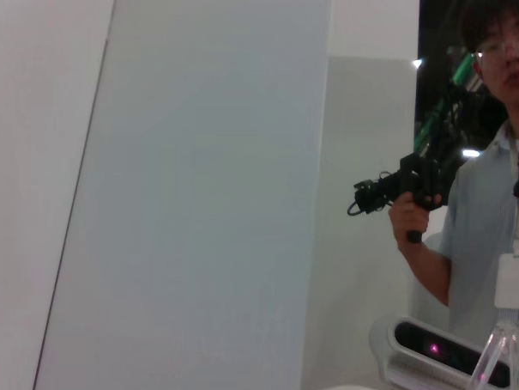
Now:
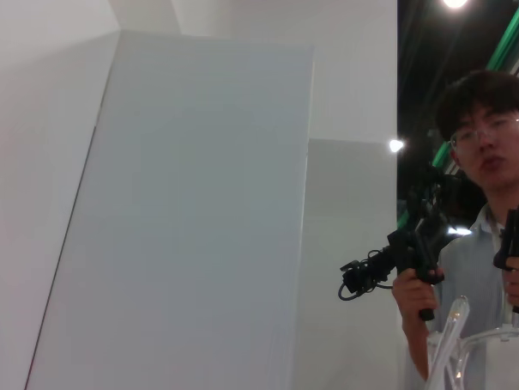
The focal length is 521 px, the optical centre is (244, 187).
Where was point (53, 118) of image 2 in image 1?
[64, 29]
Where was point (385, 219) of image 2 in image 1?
[401, 139]
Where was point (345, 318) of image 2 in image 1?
[357, 236]
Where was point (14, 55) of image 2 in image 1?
out of view
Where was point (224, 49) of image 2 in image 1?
out of view
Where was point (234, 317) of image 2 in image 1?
[252, 232]
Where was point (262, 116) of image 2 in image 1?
[280, 28]
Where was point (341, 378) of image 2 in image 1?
[352, 292]
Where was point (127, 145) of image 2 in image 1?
[140, 60]
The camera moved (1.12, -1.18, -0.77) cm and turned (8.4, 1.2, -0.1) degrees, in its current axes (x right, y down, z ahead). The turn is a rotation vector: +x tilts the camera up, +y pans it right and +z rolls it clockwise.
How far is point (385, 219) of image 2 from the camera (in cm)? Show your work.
Match in image 1: (401, 139)
Lens distortion: small
Corrected for the turn = (401, 139) rotated by (-8.4, -1.2, 0.1) degrees = (389, 216)
Parallax in x = 389 - 385 = 4 px, too small to triangulate
Depth ~ 175.2 cm
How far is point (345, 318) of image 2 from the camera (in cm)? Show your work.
Match in image 1: (357, 236)
Lens distortion: small
Corrected for the turn = (357, 236) rotated by (-8.4, -1.2, 0.1) degrees = (348, 315)
Parallax in x = 348 - 345 = 3 px, too small to triangulate
Depth ~ 162.8 cm
